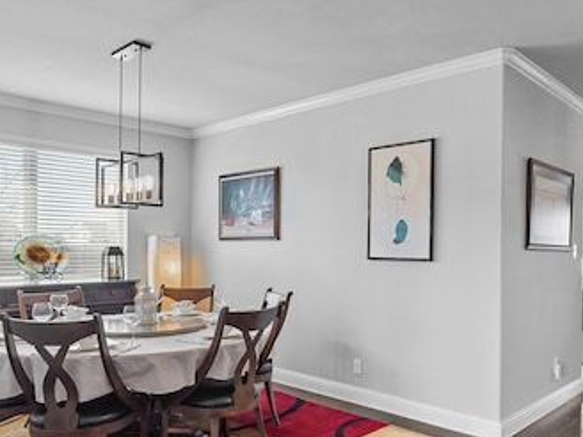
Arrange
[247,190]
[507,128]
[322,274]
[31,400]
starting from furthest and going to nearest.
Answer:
[247,190]
[322,274]
[507,128]
[31,400]

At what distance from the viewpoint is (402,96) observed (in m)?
4.28

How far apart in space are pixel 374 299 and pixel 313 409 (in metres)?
1.00

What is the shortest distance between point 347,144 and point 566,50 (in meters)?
1.88

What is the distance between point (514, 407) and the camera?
3693 millimetres

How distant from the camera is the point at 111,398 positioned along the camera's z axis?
3063 mm

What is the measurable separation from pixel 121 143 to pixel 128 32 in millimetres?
2561

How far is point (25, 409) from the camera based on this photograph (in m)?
3.11

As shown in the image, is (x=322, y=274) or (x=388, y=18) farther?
(x=322, y=274)

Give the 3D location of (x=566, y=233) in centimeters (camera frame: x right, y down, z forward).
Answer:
(233, 12, 437)

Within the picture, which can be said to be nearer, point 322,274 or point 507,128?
point 507,128

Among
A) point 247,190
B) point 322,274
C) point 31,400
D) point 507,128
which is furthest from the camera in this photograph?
point 247,190

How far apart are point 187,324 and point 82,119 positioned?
3.06 meters

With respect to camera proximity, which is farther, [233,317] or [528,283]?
[528,283]

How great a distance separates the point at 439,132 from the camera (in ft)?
13.2

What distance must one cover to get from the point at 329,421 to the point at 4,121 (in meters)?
3.98

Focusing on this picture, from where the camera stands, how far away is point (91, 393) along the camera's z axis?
2920 mm

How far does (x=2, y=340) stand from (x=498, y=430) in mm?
3147

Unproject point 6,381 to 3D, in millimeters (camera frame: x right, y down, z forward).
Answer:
(-1473, 863, 3078)

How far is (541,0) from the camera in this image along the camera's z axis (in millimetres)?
2843

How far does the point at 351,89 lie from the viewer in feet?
15.3

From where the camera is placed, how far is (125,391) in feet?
9.79

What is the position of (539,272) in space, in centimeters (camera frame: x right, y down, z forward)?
(194, 42, 404)
